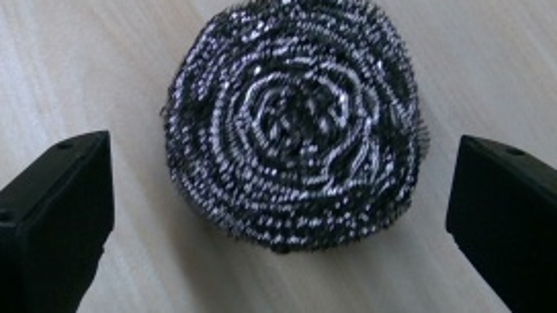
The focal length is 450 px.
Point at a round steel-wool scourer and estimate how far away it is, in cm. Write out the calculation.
Pixel: (295, 117)
Edge pixels: (165, 137), (417, 105)
Span in the image = √((417 - 165)² + (137 - 105)²) = 254 px
Actual span ≈ 5.4 cm
Distance from the camera = focal length · actual span / span in the image = 450 · 5.4 / 254 = 9.6 cm
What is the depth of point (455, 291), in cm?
12.1
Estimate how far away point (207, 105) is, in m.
0.095
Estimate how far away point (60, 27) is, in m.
0.135
